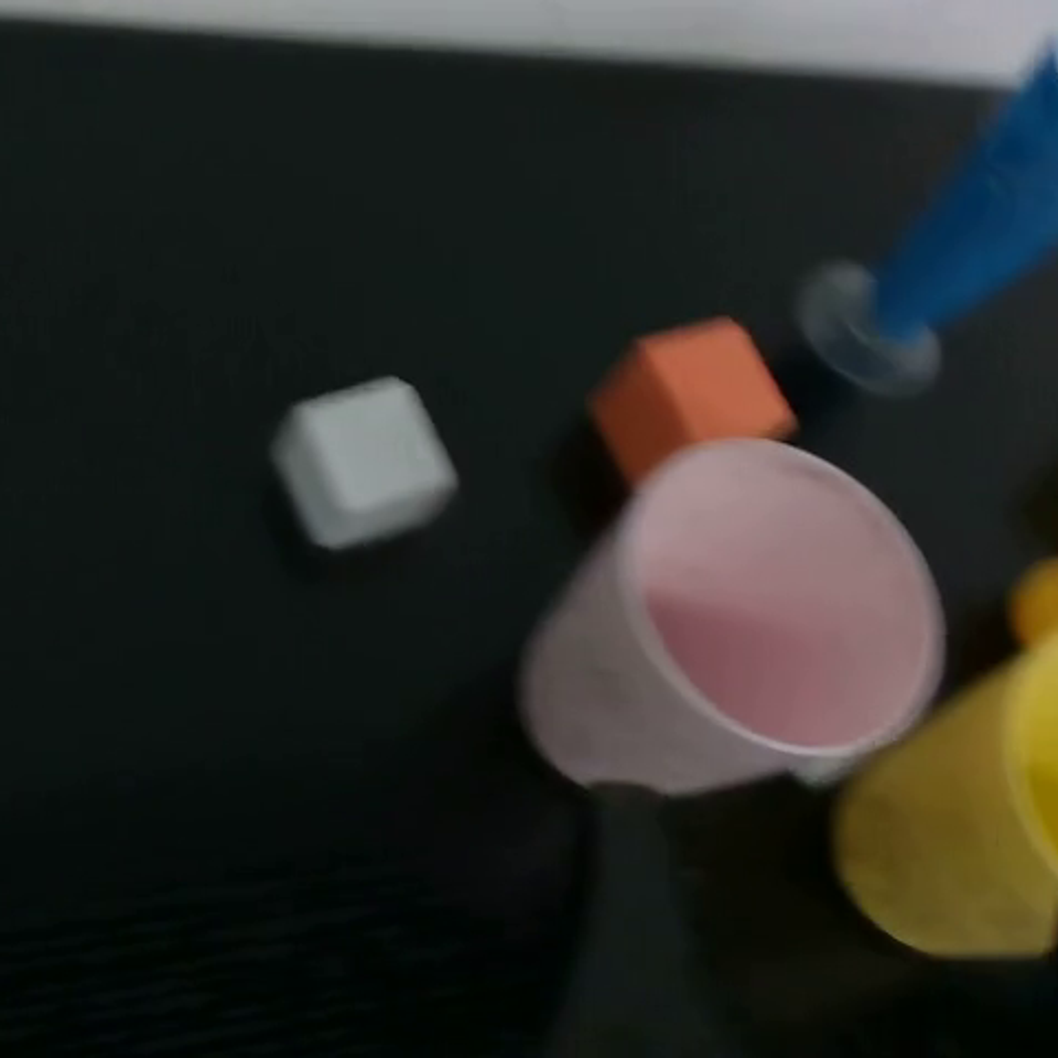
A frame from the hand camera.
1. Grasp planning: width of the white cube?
~48 mm
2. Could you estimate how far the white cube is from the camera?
~371 mm
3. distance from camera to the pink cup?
~348 mm
